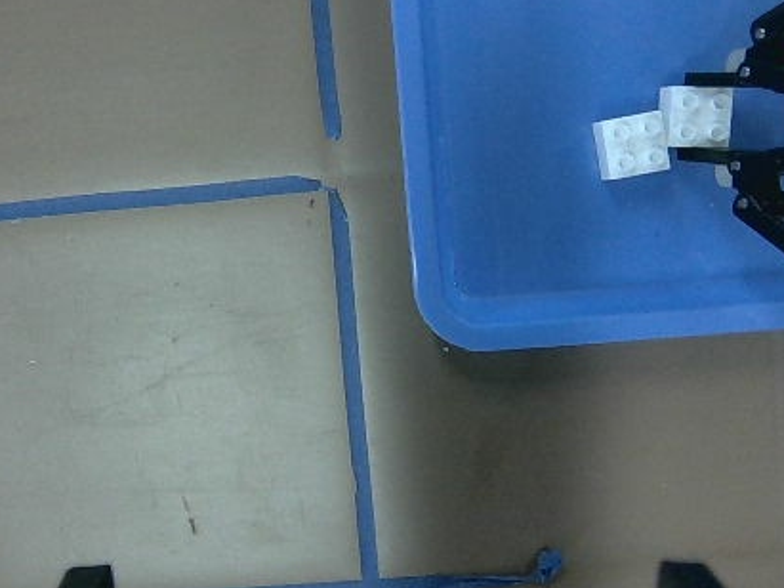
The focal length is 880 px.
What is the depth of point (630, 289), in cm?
49.6
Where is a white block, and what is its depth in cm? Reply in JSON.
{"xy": [632, 147], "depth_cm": 47.1}
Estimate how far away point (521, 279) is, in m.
0.500
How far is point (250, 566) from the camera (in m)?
0.524
